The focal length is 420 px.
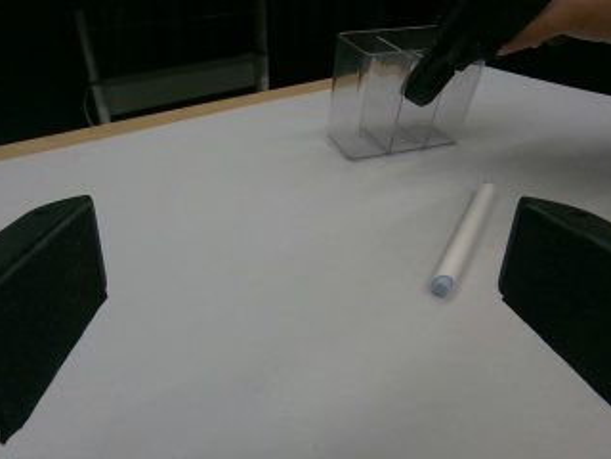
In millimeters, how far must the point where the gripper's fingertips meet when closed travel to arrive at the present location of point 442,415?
135

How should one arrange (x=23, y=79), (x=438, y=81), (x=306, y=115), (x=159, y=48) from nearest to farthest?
(x=438, y=81)
(x=306, y=115)
(x=23, y=79)
(x=159, y=48)

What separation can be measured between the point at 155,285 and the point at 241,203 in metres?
0.112

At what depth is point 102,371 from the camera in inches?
8.21

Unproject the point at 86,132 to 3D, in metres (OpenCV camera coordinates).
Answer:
(-0.285, -0.126, 0.517)

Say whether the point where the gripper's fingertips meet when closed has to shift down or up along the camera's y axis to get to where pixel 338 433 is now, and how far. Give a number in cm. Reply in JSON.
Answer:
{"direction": "down", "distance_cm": 9.0}

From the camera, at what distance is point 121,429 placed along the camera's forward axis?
184 mm

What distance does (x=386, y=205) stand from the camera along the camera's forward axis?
1.147 ft

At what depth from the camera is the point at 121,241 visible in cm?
30.2

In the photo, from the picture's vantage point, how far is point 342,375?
8.39 inches

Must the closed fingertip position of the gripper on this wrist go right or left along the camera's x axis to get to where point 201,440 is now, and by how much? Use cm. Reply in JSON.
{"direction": "left", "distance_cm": 4.7}

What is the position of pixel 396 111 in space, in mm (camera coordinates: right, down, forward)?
(85, -112, 403)

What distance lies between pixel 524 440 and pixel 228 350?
14.4 cm

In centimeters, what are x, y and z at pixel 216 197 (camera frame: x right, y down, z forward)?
(-7.8, -2.7, 35.6)

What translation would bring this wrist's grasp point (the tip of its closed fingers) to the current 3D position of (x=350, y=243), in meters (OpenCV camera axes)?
(0.032, 0.008, 0.194)

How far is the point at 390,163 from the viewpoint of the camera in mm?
414

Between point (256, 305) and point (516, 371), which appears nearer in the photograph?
point (516, 371)

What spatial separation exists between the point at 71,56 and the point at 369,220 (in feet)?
5.705

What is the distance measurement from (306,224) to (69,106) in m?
1.750

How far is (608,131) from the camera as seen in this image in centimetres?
48.5

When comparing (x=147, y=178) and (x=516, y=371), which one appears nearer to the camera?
(x=516, y=371)

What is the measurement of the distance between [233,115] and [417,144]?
22.8cm

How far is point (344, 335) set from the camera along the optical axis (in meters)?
0.235

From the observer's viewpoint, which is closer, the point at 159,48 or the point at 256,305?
the point at 256,305

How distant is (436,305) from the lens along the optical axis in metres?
0.257

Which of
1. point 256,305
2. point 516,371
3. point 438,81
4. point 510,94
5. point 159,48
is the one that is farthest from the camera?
point 159,48

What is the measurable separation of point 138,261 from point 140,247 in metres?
0.016
